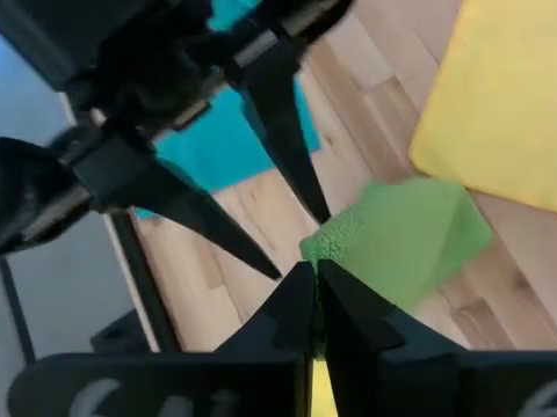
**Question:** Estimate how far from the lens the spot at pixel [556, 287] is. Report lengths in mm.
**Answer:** 360 millimetres

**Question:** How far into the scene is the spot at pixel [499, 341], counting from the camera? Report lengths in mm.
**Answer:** 371 millimetres

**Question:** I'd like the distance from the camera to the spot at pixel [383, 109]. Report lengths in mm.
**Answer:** 437 millimetres

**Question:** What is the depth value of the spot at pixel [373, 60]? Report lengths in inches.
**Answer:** 17.6 inches

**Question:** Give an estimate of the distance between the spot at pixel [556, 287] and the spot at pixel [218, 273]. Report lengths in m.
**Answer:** 0.370 metres

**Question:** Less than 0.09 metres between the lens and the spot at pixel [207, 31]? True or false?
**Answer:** false

